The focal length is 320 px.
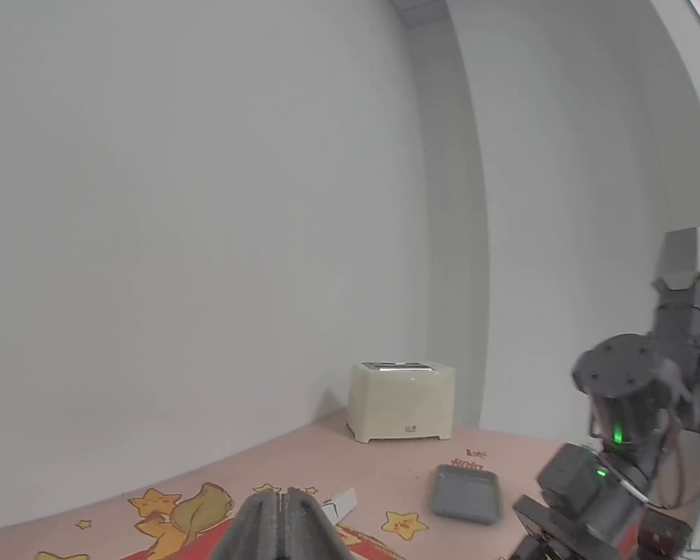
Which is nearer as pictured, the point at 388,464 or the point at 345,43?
the point at 388,464

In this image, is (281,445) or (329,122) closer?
(281,445)

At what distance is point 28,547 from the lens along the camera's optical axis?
0.158 metres

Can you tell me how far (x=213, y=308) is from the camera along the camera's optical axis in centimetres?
50.8

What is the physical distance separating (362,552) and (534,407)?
1.317m

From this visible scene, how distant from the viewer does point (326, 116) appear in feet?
2.965

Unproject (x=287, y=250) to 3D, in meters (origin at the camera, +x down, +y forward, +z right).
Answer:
(-0.065, 0.700, -0.134)

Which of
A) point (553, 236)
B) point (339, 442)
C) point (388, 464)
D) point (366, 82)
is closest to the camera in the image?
point (388, 464)

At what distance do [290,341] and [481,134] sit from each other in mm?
1395

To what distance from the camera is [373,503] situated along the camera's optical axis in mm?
409

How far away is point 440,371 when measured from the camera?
2.309ft

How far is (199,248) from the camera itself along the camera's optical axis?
0.491m

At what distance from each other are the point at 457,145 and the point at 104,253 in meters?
1.867

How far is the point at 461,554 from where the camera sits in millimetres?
300

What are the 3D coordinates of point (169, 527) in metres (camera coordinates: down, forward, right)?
(0.299, 0.279, -0.206)

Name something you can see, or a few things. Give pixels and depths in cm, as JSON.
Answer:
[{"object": "small dark grey tray", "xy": [466, 494], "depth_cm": 43.4}]

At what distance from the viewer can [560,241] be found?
1.341 m

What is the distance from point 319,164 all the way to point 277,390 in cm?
57.9
